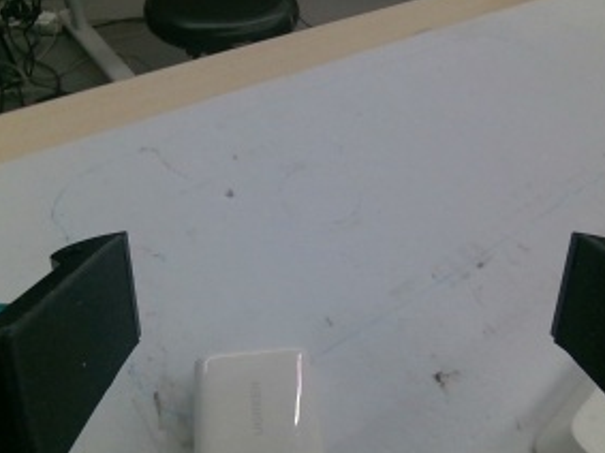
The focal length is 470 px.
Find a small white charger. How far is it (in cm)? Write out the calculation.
Location: (259, 419)
Edges: (195, 426), (315, 414)
Apparent span = sqrt((315 - 195)^2 + (426 - 414)^2) = 121 px
Actual span: about 4.4 cm
Distance = focal length * actual span / apparent span = 470 * 4.4 / 121 = 17.1 cm
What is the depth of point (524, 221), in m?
0.282
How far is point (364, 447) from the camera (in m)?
0.194
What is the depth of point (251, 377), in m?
0.179
